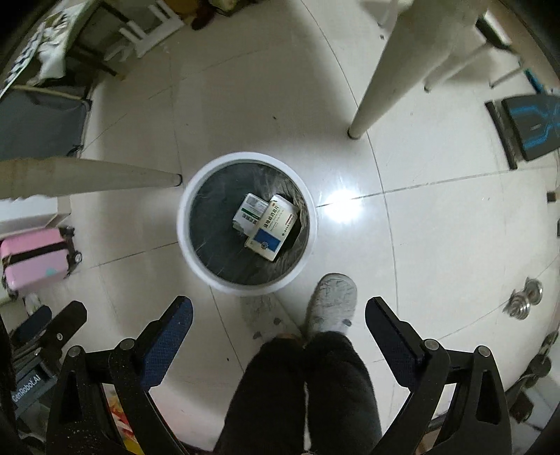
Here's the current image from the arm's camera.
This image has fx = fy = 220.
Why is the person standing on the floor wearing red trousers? The trousers are black, not red.
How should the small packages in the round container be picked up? They should be grasped gently by their sides, one at a time, to avoid crushing them.
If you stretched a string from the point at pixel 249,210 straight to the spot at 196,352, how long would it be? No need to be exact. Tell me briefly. About 60 centimeters.
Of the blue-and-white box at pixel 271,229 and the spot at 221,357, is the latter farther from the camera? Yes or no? Yes.
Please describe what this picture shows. The picture looks down on a glossy pale tiled floor where a round container with a white rim holds two small packages, with a person's legs, table or chair legs and dark gripper fingers also in view.
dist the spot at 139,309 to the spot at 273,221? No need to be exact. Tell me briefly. roughly 69 centimeters
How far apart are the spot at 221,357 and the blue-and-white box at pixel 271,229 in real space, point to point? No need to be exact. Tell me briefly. About 54 centimeters.
